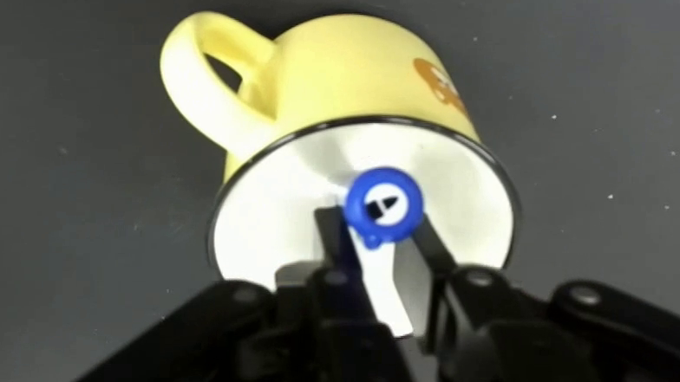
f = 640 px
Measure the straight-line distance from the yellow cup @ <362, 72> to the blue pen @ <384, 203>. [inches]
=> About 1.9 in, straight-line.
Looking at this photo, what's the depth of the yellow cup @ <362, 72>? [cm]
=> Roughly 20.0 cm.
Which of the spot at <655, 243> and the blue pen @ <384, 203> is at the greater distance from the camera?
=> The spot at <655, 243>, I'd say.
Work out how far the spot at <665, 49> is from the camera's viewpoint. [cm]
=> I'd say 26.3 cm.
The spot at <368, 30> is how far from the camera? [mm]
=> The spot at <368, 30> sits about 227 mm away.
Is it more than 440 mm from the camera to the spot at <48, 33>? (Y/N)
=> N.
